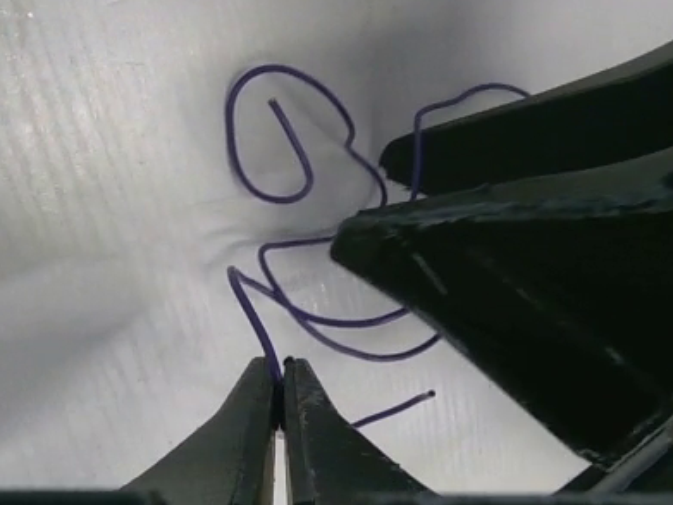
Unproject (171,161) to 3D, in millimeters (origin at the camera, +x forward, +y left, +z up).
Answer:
(167, 41, 23)

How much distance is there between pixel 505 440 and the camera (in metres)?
0.27

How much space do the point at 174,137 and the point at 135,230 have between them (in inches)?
0.98

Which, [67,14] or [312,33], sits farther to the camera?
[312,33]

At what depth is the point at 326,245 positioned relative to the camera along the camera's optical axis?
0.657 feet

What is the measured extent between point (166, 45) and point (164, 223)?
0.04 meters

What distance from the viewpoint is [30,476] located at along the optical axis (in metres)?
0.16

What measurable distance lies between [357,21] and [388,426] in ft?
0.42

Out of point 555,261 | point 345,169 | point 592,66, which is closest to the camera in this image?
point 555,261

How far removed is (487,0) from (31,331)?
0.17 metres

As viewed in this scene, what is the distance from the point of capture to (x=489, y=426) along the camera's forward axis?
0.26 meters

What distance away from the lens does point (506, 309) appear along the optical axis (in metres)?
0.15

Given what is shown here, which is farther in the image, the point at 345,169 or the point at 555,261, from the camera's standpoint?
the point at 345,169

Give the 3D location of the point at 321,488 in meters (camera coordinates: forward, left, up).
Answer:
(0.077, 0.002, -0.027)

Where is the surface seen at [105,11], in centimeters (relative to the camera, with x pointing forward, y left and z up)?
(15.2, 5.2, 5.4)

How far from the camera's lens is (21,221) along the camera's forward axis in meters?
0.15

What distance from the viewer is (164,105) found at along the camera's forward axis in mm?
164

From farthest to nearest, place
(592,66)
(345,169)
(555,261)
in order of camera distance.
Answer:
(592,66), (345,169), (555,261)

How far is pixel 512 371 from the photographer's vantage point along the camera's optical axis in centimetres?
15.8

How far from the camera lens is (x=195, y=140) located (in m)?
0.17

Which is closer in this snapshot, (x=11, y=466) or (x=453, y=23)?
(x=11, y=466)

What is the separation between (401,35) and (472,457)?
15.7cm

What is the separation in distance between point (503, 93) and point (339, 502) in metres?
0.19
